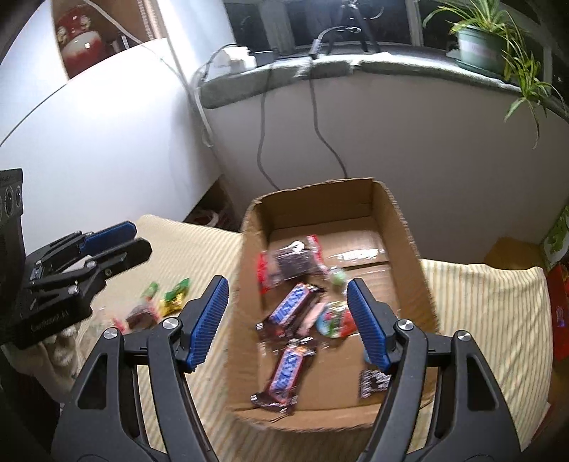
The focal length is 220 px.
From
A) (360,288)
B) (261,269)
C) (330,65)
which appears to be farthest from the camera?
(330,65)

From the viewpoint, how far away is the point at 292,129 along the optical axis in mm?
492

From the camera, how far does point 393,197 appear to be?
52.3cm

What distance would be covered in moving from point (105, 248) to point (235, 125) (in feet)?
1.63

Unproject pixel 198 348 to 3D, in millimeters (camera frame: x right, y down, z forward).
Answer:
(-33, 47, 68)

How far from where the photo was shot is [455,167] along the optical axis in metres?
0.39

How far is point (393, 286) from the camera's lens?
0.22 meters

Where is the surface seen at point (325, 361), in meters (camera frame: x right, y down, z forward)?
(0.039, 0.135, 0.183)

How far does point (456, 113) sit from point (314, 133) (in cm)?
33.5

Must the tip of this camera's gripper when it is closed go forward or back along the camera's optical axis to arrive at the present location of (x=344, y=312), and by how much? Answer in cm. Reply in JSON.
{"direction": "forward", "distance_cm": 7.1}

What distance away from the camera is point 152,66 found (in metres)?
0.38

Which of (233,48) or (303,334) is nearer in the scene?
(303,334)

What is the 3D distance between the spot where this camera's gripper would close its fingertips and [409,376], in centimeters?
9.1

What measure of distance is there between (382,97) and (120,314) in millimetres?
639

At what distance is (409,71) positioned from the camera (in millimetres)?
292

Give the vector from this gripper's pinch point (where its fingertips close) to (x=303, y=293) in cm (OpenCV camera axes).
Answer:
(1.7, 3.6, 9.4)

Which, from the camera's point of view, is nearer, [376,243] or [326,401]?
[326,401]

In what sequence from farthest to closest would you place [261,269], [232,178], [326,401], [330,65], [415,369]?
[232,178]
[330,65]
[261,269]
[326,401]
[415,369]

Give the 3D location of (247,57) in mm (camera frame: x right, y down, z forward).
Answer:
(-96, -410, 416)

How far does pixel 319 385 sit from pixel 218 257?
8.87 inches

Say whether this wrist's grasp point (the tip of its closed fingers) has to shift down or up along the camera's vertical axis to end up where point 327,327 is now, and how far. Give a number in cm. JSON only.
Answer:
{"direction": "down", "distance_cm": 6.5}

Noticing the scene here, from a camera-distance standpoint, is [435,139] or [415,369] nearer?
[415,369]

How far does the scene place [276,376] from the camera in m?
0.17

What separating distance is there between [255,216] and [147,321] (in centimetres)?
22.0

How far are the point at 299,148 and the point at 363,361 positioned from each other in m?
0.48

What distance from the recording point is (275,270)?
0.24 m

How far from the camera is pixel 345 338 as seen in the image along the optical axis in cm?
19.4
